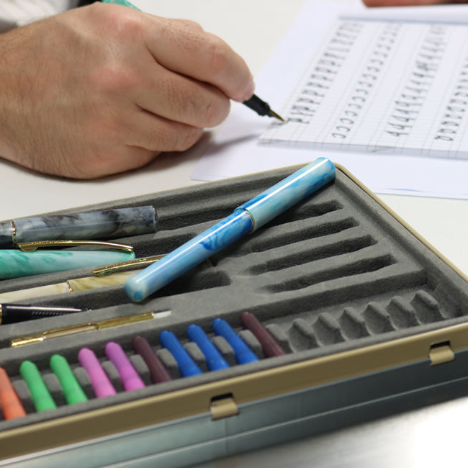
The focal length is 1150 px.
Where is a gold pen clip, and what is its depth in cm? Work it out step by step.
Pixel: (72, 243)
Endpoints: (17, 245), (134, 248)
Size in the image = √((134 - 17)² + (248 - 245)²) = 117 px
Real size ≈ 5.1 cm
Distance from the camera = focal length × real size / size in the image = 1150 × 5.1 / 117 = 50.1 cm
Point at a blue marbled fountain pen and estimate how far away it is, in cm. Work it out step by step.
Pixel: (231, 228)
Endpoints: (127, 294), (332, 163)
Size in the image = √((332 - 127)² + (294 - 163)²) = 243 px
Real size ≈ 10.6 cm
Distance from the camera = focal length × real size / size in the image = 1150 × 10.6 / 243 = 50.2 cm
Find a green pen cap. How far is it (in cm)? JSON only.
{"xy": [47, 261], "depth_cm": 49.2}
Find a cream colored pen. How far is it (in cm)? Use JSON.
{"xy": [33, 292], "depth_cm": 47.7}
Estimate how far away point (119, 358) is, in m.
0.440
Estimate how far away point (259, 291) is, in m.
0.474
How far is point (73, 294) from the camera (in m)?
0.474
